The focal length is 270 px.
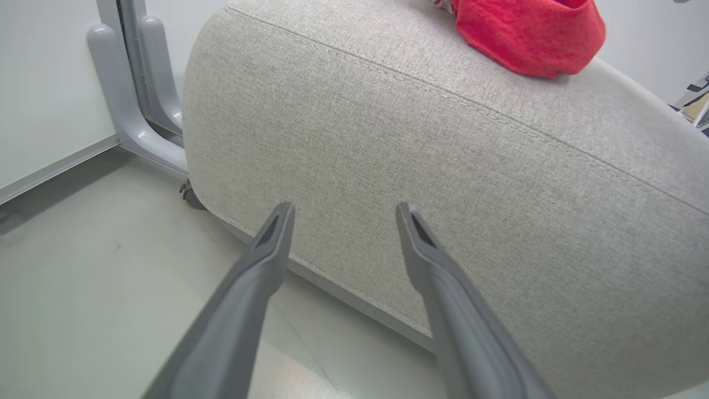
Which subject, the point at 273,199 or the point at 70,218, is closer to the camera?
the point at 273,199

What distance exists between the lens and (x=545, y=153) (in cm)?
16.9

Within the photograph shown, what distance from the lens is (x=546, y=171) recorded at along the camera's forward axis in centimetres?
16.8

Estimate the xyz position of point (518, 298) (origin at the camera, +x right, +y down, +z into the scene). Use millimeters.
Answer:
(125, 82, 203)

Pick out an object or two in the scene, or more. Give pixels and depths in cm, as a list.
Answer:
- floor (83,288): 32.8 cm

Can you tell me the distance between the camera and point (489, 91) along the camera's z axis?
18.0cm

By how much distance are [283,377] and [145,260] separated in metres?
0.25

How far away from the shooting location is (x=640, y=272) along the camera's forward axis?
16.3 centimetres

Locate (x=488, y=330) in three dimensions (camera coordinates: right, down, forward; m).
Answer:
(0.027, 0.028, 0.053)

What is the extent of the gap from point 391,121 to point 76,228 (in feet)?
1.59

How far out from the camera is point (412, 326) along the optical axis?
0.908 feet

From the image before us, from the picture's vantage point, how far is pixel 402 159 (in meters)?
0.19

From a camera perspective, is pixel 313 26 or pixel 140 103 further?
pixel 140 103

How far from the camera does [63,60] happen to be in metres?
0.32

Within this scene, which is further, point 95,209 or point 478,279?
point 95,209

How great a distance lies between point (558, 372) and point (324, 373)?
24.6cm

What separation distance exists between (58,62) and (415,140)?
1.465 feet

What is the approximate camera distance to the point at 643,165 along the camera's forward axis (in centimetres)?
16.4
